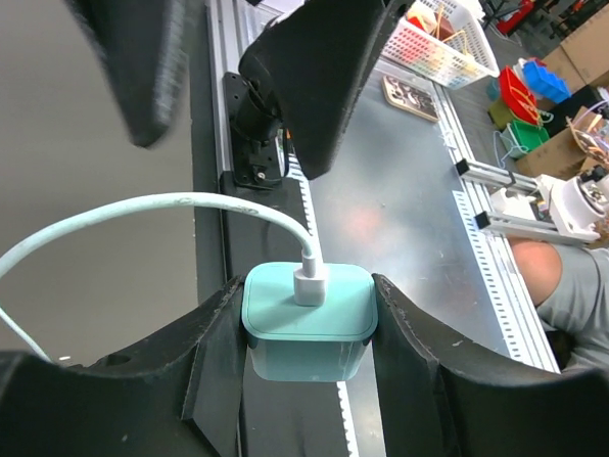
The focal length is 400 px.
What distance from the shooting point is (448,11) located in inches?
40.39

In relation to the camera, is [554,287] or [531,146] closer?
[554,287]

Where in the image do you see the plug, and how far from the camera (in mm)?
(309, 313), 122 mm

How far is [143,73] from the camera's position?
0.326ft

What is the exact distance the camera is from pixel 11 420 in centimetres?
3.6

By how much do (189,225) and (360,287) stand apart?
0.364 metres

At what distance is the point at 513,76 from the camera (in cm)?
329.7

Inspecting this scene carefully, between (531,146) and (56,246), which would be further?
(531,146)

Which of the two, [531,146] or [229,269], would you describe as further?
[531,146]

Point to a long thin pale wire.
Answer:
[126, 208]

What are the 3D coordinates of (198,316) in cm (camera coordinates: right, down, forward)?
(-2.7, 2.3, 10.3)

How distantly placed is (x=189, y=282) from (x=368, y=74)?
0.320 meters

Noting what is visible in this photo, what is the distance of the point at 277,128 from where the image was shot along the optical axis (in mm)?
538

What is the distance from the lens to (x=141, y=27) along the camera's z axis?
9.8 centimetres

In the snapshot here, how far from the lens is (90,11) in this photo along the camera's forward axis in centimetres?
10.7

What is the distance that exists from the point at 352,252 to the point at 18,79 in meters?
0.445

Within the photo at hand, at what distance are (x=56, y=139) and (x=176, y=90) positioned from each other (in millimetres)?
400

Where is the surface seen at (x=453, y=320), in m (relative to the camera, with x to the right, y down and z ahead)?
(0.230, 0.143, 0.614)

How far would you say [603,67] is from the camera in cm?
343.2
